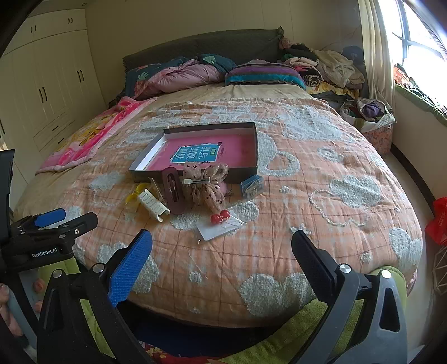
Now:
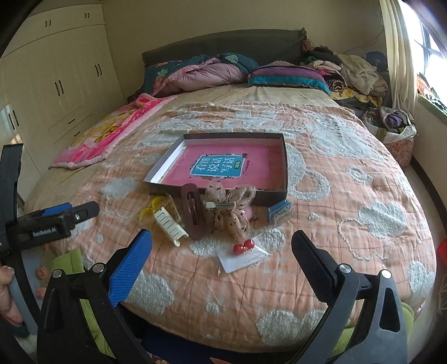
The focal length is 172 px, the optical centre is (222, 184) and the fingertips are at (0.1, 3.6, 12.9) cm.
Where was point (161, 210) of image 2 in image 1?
[144, 192]
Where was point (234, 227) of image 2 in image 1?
[210, 199]
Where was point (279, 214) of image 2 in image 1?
[250, 186]
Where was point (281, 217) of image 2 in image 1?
[252, 189]
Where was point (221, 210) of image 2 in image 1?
[197, 185]
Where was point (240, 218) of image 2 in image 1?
[215, 191]
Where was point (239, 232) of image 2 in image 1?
[214, 205]
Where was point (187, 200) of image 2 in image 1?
[167, 181]
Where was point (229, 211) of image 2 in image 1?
[205, 186]
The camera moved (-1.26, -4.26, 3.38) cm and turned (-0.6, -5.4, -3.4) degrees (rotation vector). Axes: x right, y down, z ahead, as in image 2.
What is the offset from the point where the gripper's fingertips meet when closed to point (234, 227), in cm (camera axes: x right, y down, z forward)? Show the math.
Match in image 1: (210, 199)
Lens distortion: small
With the camera's turn undone = (210, 199) rotated by (0.6, 5.4, 3.4) degrees = (225, 197)
Shift in y = 197 − 227 = -30 px
Pixels from centre = 197 − 184 = 13 px
Depth = (focal length × move down − pixels from centre × move ahead) ÷ shift = (172 × (-4.26) − 13 × 3.38) ÷ (-30) = (-732.72 − 43.94) ÷ (-30) = -776.66 ÷ (-30) = 25.9 cm
Right of the camera ≈ 1.9 cm
Down from the camera ≈ 6.6 cm
Offset = (right, down, depth) − fingertips = (1.9, 6.6, 25.9) − (0.1, 3.6, 12.9) = (1.8, 3.0, 13.0) cm
Between the fingers? no
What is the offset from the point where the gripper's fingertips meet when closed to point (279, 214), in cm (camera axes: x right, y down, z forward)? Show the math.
Match in image 1: (250, 186)
Lens distortion: small
With the camera's turn undone = (250, 186) rotated by (0.6, 5.4, 3.4) degrees = (267, 186)
Shift in y = 186 − 214 = -28 px
Pixels from centre = 186 − 184 = 2 px
Depth = (focal length × move down − pixels from centre × move ahead) ÷ shift = (172 × (-4.26) − 2 × 3.38) ÷ (-28) = (-732.72 − 6.76) ÷ (-28) = -739.48 ÷ (-28) = 26.4 cm
Right of the camera ≈ 9.2 cm
Down from the camera ≈ 4.8 cm
Offset = (right, down, depth) − fingertips = (9.2, 4.8, 26.4) − (0.1, 3.6, 12.9) = (9.1, 1.2, 13.5) cm
Between the fingers? no
